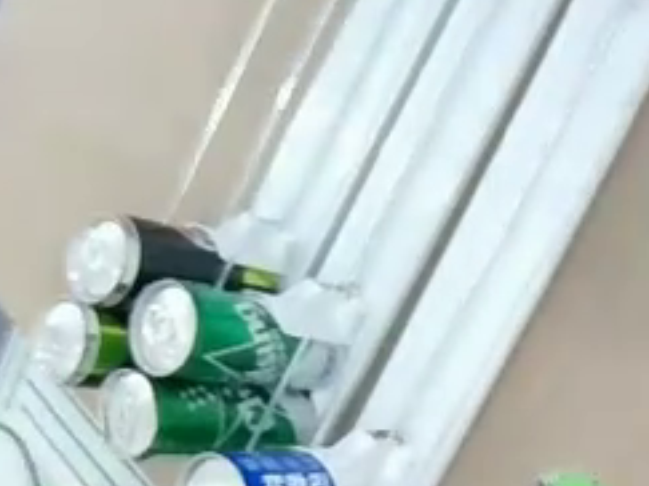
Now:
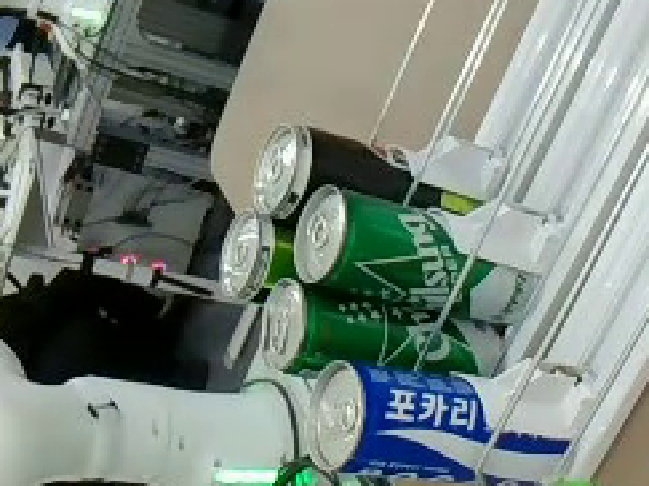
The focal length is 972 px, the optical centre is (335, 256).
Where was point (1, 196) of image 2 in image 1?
out of view
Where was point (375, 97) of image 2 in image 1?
[129, 155]
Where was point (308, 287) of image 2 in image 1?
[155, 379]
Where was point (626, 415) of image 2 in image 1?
[445, 468]
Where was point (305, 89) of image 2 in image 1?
[41, 139]
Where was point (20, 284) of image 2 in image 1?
out of view
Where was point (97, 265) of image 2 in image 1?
out of view
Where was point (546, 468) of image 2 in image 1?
out of view
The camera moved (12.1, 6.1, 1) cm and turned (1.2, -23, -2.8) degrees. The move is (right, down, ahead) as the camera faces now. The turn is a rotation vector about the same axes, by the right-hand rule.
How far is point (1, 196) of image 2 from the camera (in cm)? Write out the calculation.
Match in image 1: out of view, so can't triangulate
Estimated depth ≈ 267.4 cm
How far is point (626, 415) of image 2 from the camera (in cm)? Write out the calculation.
Match in image 1: (445, 468)
Lens distortion: too large to triangulate
Estimated depth ≈ 47.4 cm
